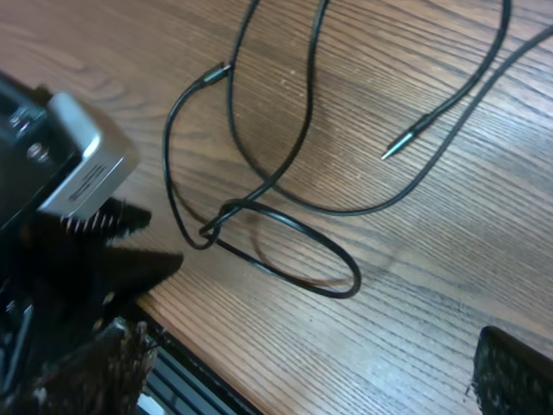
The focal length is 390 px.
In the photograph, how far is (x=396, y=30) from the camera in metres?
0.262

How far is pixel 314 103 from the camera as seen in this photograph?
300 mm

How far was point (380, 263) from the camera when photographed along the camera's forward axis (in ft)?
0.939

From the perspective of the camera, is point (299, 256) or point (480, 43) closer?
point (480, 43)

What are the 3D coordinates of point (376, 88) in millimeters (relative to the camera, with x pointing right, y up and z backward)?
(72, 86, -274)

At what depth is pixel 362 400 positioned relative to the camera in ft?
1.005

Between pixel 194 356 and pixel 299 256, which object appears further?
pixel 194 356

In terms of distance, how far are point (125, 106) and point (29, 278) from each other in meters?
0.267

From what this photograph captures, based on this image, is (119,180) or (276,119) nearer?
(119,180)

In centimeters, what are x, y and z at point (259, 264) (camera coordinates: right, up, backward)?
(-1.4, -4.9, -34.4)

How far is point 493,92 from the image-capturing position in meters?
0.234

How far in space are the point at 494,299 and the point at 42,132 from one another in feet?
0.884

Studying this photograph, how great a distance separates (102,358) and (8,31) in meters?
0.571

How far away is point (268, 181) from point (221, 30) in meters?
0.138

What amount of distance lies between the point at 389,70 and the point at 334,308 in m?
0.187

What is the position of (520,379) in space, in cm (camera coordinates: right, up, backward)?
(4.7, -3.3, -7.0)

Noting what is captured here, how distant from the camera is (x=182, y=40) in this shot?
0.362m

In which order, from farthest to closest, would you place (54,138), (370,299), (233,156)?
(233,156), (370,299), (54,138)

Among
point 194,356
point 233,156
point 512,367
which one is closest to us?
point 512,367

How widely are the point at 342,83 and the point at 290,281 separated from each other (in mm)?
165

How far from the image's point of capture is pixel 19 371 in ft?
0.618

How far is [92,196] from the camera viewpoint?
18.1 cm

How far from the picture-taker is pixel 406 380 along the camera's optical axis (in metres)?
0.286
